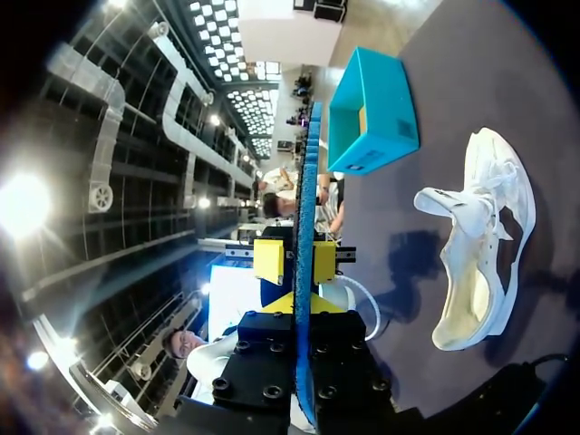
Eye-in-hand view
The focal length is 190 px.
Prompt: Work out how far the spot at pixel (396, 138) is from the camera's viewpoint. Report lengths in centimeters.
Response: 34.7 centimeters

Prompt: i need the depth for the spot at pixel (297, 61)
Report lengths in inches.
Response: 160.4 inches

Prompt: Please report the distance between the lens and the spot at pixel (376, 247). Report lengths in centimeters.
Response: 57.4 centimeters

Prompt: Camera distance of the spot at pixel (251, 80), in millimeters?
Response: 5338 millimeters

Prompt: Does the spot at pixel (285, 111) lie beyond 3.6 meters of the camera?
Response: yes

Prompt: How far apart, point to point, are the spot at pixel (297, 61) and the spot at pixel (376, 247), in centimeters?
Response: 593.8 centimeters

